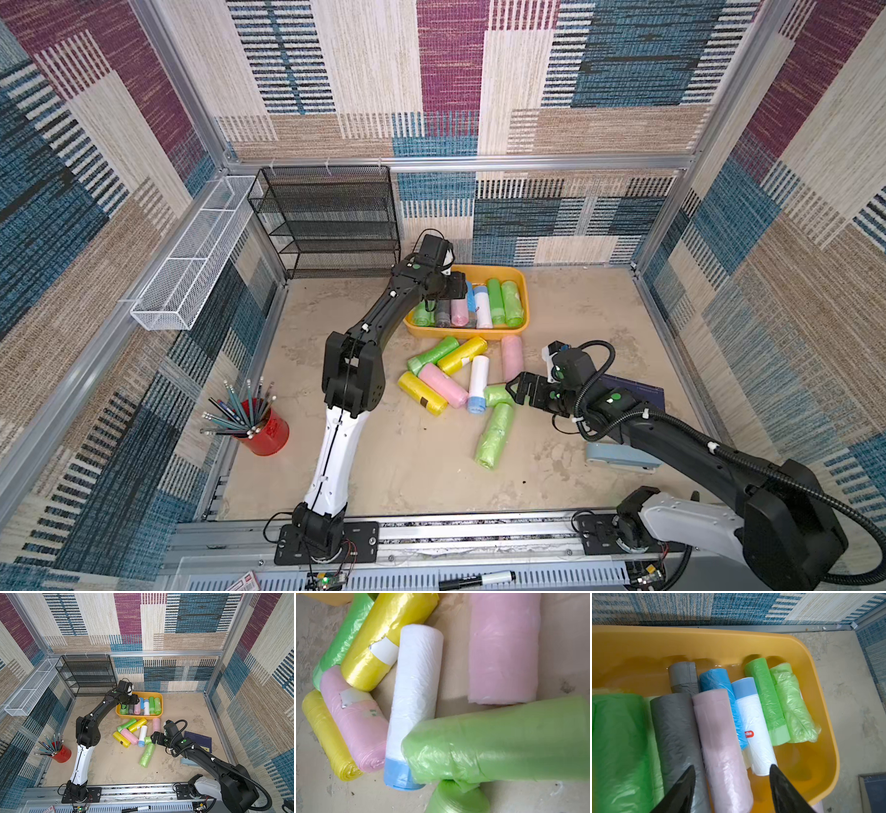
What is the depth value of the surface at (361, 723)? roughly 22.9 centimeters
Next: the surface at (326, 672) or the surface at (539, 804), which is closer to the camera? the surface at (539, 804)
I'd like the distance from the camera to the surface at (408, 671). roughly 19.7 centimeters
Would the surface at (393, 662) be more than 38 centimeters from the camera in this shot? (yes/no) no
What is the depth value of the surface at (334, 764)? roughly 25.2 centimeters
